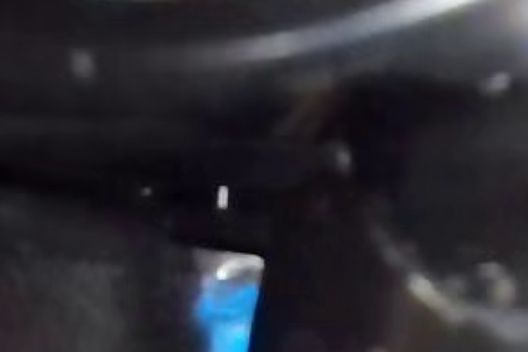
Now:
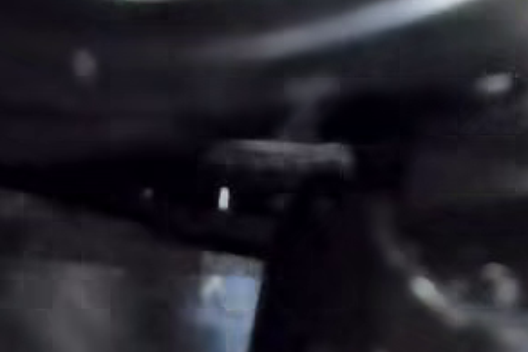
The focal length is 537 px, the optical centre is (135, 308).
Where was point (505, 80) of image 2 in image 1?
on the gripper
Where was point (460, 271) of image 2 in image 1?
on the gripper
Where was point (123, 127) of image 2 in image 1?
on the gripper
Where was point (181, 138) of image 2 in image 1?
on the gripper
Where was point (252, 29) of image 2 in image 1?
on the gripper
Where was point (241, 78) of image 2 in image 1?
on the gripper
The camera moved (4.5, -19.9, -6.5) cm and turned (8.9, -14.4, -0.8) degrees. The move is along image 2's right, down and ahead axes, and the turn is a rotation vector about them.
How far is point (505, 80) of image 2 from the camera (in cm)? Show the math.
In image 1: it moves with the camera, so can't triangulate
Depth ≈ 4.5 cm
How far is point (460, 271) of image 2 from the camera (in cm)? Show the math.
In image 1: it moves with the camera, so can't triangulate
Depth ≈ 3.8 cm
